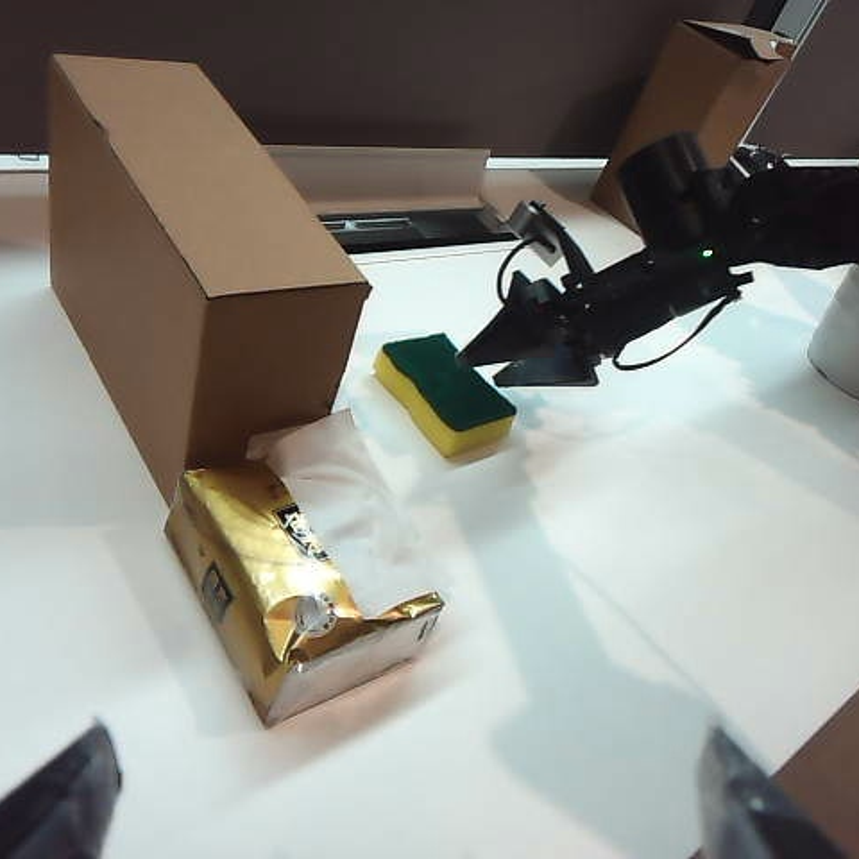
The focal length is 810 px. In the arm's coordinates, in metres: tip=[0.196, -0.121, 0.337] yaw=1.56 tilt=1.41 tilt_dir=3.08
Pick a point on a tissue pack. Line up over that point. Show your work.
Tissue pack: pixel (299, 593)
Going straight down, the gripper lands: below the picture
Gap right in the picture ≈ -0.014 m
Gap up in the picture ≈ 0.222 m
Picture right, in the arm's axes = (cos(yaw), sin(yaw)) = (cos(1.56), sin(1.56)) = (0.011, 1.000)
Picture up, in the arm's axes = (-sin(yaw), cos(yaw)) = (-1.000, 0.011)
Move = gap right × picture right + gap up × picture up = -0.014 × (0.011, 1.000) + 0.222 × (-1.000, 0.011) = (-0.222, -0.012) m
New position = tip + move = (0.196, -0.121) + (-0.222, -0.012) = (-0.026, -0.133) m
Distance to move = √((-0.222)² + (-0.012)²) = 0.222 m
Lined up to begin with (within 0.02 m)? 0.222 ≥ 0.02, so no
